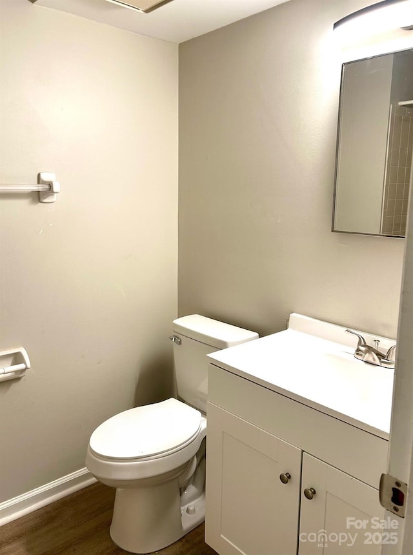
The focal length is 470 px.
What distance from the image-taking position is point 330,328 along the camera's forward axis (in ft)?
5.83

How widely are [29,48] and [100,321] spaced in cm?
118

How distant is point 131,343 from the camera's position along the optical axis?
93.4 inches

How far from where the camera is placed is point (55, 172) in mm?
1981

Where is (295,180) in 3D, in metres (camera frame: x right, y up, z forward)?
(0.35, 0.38, 1.86)

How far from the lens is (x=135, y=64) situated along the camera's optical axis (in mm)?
2158

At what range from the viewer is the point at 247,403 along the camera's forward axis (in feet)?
4.89

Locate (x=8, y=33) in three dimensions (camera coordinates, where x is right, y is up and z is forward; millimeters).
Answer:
(-745, 917, 1771)

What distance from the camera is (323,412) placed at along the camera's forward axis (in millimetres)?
1256

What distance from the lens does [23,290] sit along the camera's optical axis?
196 centimetres

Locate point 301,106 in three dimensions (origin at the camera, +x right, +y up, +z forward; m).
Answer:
(0.36, 0.65, 1.80)

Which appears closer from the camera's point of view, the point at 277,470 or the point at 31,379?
the point at 277,470

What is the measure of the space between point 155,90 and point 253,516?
6.13 ft

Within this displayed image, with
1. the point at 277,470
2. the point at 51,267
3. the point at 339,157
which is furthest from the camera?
the point at 51,267

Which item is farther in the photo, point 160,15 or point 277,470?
point 160,15

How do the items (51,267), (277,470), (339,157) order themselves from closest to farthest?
(277,470) → (339,157) → (51,267)

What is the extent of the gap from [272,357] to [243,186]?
0.81 meters

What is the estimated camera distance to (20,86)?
6.02 ft

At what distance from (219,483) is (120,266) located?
1.09 m

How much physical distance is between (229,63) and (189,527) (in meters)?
2.00

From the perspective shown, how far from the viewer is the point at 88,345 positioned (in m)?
2.21

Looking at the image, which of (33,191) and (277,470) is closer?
(277,470)

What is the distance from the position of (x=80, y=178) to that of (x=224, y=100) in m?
0.73
